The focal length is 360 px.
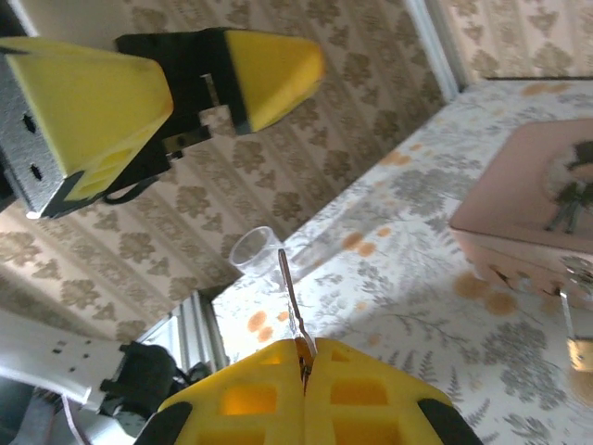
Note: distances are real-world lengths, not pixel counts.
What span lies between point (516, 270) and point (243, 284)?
0.471 meters

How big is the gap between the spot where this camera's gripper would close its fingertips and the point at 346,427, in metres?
0.036

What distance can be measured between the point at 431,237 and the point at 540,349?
204 millimetres

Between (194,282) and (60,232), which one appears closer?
(60,232)

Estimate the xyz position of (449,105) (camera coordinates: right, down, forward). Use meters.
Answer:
(0.308, -0.239, 0.735)

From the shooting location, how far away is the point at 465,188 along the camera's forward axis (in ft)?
1.752

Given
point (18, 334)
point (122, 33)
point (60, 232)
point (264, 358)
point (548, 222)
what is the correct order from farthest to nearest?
1. point (60, 232)
2. point (18, 334)
3. point (548, 222)
4. point (122, 33)
5. point (264, 358)

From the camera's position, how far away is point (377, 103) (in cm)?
77.7

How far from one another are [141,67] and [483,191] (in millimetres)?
374

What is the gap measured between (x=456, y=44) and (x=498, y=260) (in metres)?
0.583

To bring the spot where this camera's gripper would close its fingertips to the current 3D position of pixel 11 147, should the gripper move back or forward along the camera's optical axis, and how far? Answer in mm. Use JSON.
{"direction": "forward", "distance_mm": 21}

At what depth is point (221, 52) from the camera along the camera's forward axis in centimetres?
20.7

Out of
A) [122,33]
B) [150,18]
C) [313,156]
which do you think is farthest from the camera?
[313,156]

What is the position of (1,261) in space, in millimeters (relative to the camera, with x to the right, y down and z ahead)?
(-520, 69, 624)

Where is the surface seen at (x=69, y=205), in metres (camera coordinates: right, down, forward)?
(-0.085, -0.006, 0.132)

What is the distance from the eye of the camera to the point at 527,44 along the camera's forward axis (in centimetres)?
61.5

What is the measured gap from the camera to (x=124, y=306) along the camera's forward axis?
0.733 metres

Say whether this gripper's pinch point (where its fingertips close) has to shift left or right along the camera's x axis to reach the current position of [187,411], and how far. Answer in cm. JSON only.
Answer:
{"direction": "left", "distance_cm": 2.0}

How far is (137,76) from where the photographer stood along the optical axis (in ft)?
0.332

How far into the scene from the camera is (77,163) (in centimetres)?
10.4

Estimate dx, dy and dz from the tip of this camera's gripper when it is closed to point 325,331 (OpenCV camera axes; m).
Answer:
(0.034, 0.111, 0.394)

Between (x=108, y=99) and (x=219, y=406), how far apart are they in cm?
8.6

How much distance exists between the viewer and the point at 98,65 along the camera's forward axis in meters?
0.099

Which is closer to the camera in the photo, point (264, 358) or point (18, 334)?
point (264, 358)

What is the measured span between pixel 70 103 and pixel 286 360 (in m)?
0.090

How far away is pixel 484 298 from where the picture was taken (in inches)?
15.46

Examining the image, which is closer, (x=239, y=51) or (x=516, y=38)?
(x=239, y=51)
